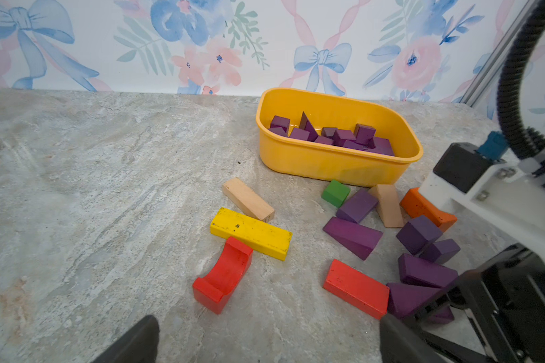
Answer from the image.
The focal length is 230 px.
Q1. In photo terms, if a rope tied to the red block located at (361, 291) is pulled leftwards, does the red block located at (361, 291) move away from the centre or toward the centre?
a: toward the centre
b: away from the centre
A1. a

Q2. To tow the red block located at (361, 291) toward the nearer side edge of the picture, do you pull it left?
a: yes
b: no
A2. b

